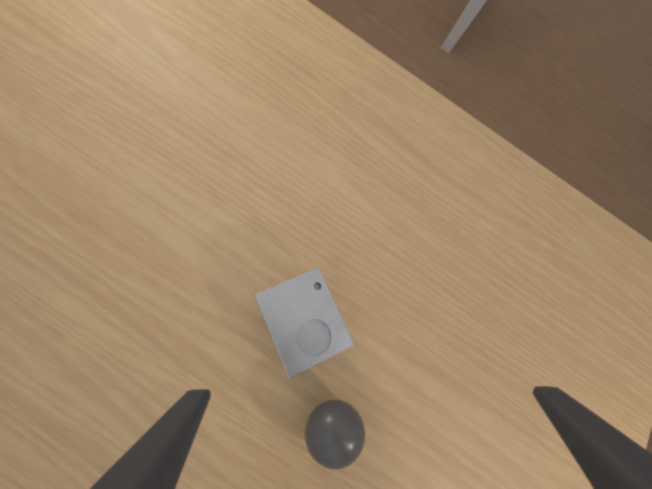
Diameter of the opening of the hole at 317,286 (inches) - 0.3in
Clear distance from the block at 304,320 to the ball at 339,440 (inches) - 1.5in
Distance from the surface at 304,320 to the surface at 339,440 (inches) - 4.4in
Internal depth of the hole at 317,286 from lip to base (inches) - 0.5in
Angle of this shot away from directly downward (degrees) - 18°
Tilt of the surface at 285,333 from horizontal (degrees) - 0°
